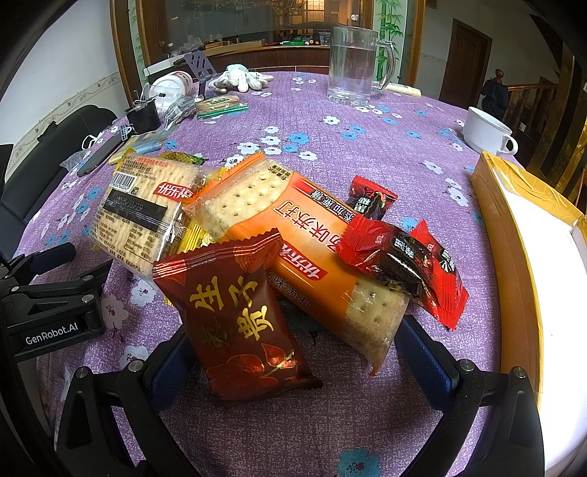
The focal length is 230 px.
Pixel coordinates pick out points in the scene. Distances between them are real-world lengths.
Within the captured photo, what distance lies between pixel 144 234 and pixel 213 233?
4.3cm

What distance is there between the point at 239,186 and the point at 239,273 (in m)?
0.057

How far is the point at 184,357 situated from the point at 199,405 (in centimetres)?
2.9

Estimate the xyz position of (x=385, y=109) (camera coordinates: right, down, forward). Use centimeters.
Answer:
(15.3, -25.3, 32.0)

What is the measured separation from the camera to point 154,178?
0.111 m

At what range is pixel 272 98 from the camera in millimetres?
331

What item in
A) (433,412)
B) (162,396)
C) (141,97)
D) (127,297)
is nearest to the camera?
(162,396)

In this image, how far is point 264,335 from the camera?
7.6cm

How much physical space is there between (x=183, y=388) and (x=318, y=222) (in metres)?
0.110

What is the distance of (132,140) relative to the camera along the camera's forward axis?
26.8 centimetres

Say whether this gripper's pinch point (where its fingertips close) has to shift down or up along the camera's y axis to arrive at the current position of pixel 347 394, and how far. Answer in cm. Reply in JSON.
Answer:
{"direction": "down", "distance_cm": 3.2}

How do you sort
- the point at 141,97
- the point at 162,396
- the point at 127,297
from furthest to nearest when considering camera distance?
the point at 141,97
the point at 127,297
the point at 162,396

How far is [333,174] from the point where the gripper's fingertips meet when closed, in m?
0.125

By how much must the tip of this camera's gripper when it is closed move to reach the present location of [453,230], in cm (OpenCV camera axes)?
(12.6, -5.5, 2.4)

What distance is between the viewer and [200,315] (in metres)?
0.072

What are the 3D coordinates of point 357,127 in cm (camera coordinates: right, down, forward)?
(7.7, -16.6, 25.9)

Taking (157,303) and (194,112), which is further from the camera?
(194,112)

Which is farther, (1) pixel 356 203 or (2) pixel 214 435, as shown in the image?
(1) pixel 356 203

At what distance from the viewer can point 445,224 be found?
0.157 meters

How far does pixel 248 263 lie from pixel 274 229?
1.9cm

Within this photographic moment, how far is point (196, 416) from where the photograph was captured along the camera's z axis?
82mm

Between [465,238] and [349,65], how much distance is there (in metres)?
0.324

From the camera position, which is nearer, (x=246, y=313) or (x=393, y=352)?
(x=246, y=313)

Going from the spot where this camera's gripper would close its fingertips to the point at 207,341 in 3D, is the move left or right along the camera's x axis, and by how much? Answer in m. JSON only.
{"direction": "left", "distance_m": 0.034}

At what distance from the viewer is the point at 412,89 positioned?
394mm

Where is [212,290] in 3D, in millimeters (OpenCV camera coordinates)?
(-29, 13, 72)

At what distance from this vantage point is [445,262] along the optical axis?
0.095m
